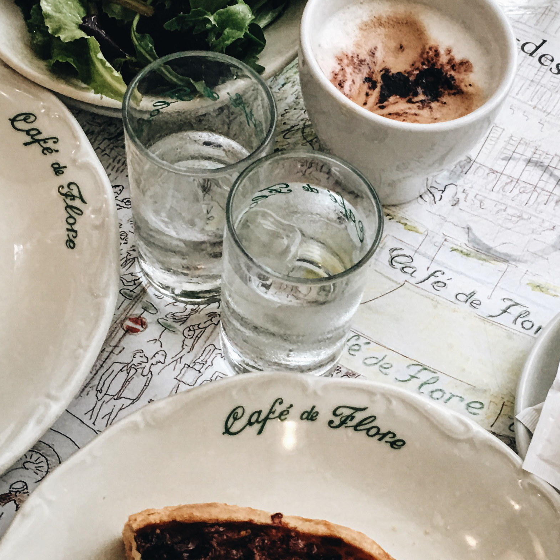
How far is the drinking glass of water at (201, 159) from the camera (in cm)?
47.6
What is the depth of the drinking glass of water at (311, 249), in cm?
46.0
